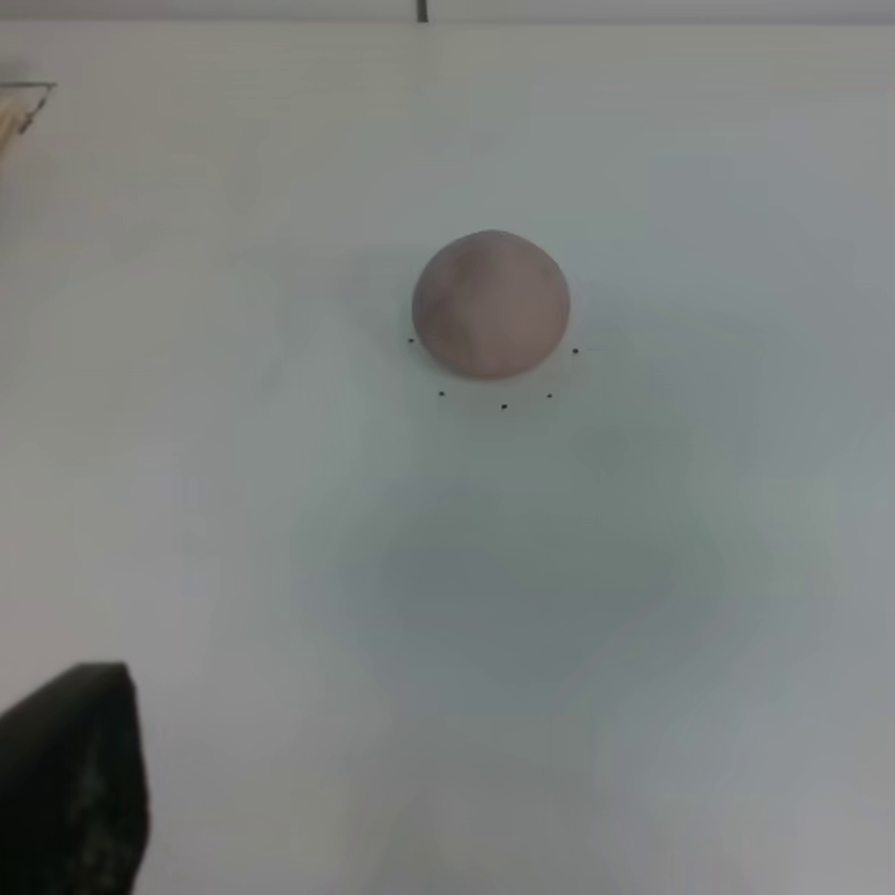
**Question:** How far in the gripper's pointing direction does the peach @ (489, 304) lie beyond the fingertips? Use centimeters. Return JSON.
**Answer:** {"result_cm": 36.5}

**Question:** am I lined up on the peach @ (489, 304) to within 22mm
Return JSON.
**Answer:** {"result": false}

